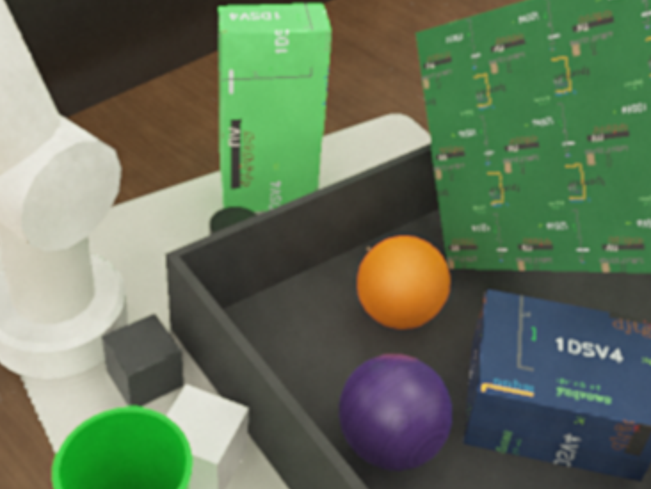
depth order the block located at 143,361 vs the surface at 88,450 - farther:
block located at 143,361
the ball located at 395,411 camera range (cm):
53
the box located at 566,386 camera distance (cm):
56
the surface at 38,265 depth estimate (cm):
56
